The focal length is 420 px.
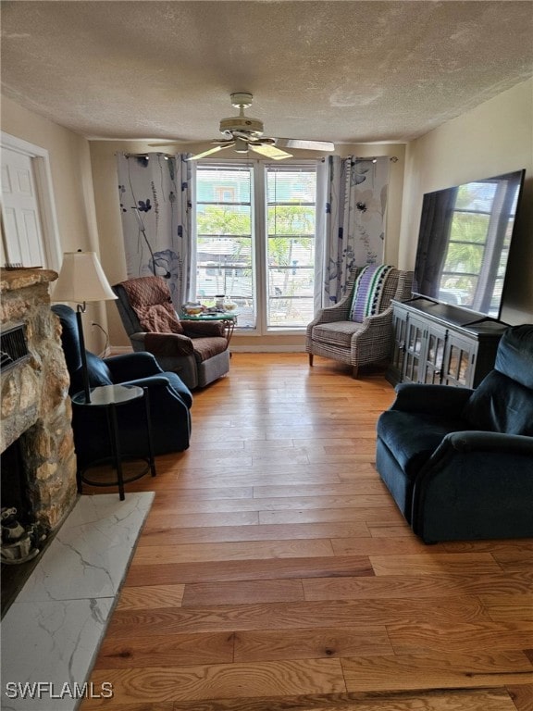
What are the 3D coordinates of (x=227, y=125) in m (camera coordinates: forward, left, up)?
(2.84, 0.27, 1.56)

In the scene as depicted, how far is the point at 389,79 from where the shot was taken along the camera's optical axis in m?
2.69

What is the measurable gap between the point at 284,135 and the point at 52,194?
2.36m

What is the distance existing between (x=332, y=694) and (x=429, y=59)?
121 inches

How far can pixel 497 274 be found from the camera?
9.20 feet

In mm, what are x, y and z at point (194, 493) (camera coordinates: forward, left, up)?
(2496, 427, -824)

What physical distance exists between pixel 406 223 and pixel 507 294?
7.26ft

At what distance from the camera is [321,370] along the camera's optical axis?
475 cm

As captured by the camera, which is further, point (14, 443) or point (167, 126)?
point (167, 126)

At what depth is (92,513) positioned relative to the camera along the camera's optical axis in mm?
2299

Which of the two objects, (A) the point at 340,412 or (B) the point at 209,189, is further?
(B) the point at 209,189

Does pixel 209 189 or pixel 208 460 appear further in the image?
pixel 209 189

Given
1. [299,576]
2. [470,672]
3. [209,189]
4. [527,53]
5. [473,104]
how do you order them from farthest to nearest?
[209,189], [473,104], [527,53], [299,576], [470,672]

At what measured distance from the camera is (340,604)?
5.70 ft

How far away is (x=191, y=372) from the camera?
402 cm

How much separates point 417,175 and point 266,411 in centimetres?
309

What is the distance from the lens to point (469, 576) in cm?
188

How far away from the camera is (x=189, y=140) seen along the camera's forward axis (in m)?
4.54

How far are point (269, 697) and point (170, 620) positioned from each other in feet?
1.60

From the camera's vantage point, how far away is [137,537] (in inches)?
83.4

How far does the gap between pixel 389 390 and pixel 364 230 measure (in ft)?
6.57

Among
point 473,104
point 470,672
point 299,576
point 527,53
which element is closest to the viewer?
point 470,672

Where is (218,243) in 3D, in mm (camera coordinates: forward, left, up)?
(5180, 589, 1379)
